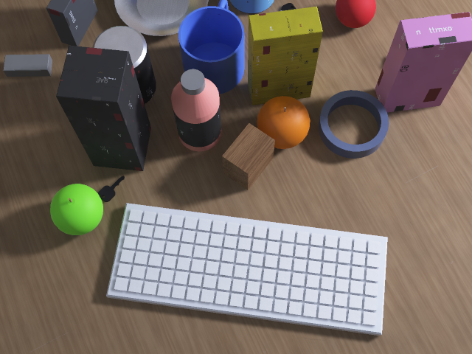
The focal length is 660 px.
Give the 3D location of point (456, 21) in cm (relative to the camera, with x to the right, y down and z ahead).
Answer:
(27.4, -19.4, 82.5)

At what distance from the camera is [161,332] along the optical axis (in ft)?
2.81

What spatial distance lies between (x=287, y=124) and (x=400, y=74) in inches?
6.31

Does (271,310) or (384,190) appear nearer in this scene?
(271,310)

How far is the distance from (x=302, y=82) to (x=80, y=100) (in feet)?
1.07

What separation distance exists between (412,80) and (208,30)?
307mm

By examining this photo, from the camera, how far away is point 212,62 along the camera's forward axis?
0.90 m

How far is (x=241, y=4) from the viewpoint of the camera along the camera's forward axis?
40.16 inches

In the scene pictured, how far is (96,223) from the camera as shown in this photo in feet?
2.88

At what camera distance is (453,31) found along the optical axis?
82.0 centimetres

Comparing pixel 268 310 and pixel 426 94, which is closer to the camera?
pixel 268 310

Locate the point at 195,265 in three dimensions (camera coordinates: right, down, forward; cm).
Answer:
(-5.3, 11.7, 87.3)

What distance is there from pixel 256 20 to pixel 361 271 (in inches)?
13.81

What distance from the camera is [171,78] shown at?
99.8 cm

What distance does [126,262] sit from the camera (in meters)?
0.88

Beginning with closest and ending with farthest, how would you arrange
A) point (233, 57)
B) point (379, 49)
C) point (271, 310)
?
point (271, 310) < point (233, 57) < point (379, 49)

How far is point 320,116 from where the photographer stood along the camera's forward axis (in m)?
0.94
